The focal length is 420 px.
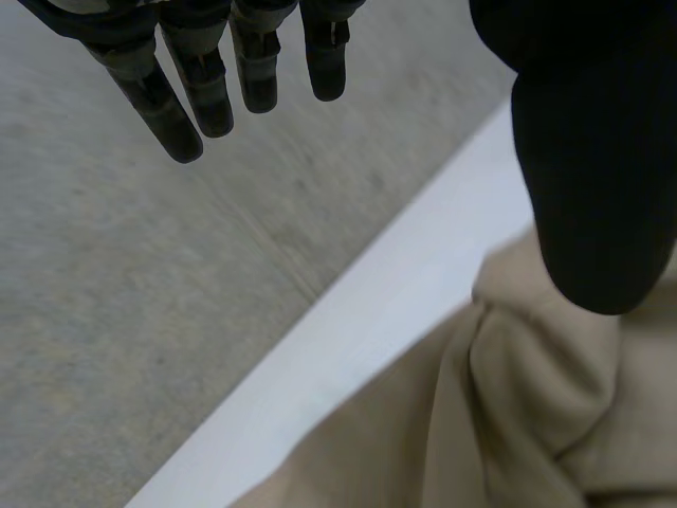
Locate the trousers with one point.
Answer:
(508, 424)

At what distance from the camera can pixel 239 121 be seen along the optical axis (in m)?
0.55
